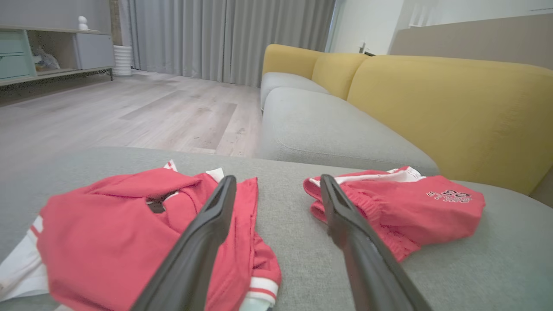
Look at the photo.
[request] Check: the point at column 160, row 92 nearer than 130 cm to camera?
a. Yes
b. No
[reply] b
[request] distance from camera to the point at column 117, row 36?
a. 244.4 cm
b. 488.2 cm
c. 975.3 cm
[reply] a
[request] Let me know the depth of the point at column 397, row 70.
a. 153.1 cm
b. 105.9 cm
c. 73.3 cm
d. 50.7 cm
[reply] b
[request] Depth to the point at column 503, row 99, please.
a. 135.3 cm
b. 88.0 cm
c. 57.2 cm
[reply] c
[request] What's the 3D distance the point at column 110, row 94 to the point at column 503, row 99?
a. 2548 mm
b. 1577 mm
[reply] a
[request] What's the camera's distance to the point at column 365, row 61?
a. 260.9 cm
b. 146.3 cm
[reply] b
